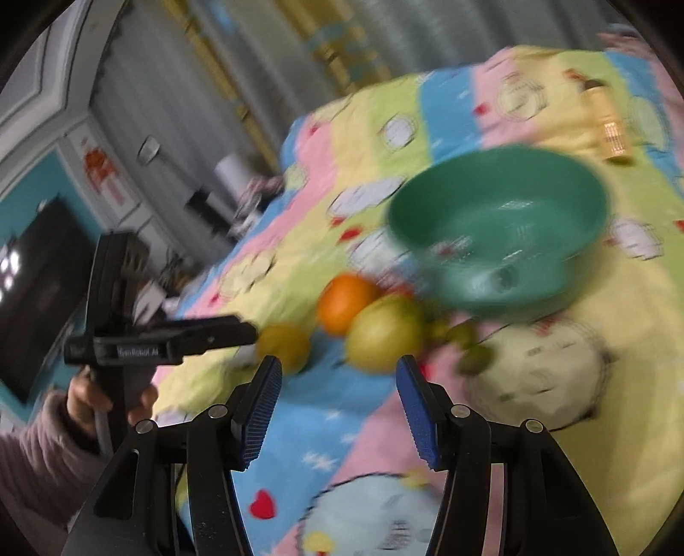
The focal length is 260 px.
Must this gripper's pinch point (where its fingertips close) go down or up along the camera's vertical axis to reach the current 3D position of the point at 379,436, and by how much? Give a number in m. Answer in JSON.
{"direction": "down", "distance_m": 0.061}

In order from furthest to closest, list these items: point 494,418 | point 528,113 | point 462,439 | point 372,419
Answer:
point 528,113 > point 372,419 > point 494,418 > point 462,439

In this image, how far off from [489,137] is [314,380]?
0.500 meters

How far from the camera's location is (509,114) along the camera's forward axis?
31.3 centimetres

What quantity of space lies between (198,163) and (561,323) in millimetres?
1854

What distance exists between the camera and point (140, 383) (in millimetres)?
162

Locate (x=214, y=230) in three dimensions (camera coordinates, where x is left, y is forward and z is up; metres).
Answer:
(0.726, 1.378, 0.359)

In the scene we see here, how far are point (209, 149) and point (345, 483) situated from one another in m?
1.689

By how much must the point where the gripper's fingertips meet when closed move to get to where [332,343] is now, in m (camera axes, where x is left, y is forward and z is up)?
(0.008, 0.126, -0.013)

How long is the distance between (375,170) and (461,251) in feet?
1.352

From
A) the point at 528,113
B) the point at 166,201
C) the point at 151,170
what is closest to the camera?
the point at 528,113

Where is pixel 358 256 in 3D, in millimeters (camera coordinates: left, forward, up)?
(-25, 346, 48)

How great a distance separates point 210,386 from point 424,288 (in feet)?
0.884

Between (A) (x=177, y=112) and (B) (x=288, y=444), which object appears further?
(A) (x=177, y=112)

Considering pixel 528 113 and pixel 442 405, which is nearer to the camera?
pixel 442 405

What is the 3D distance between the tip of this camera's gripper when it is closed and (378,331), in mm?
55

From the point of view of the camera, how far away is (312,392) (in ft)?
0.713

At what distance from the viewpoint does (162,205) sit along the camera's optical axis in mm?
1832

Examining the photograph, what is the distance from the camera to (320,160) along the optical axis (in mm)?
631

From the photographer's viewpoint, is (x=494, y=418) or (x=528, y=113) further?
(x=528, y=113)

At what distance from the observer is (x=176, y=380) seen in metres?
0.344

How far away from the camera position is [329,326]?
236 millimetres

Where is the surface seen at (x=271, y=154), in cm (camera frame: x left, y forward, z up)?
(33.6, 113.8, 67.7)

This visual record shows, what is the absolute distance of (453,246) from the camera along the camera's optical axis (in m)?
0.232

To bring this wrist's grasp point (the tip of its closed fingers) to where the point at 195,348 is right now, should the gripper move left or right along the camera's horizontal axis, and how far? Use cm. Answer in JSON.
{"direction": "left", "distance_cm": 9.7}

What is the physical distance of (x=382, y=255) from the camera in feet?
1.057

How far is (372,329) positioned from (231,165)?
1252 millimetres
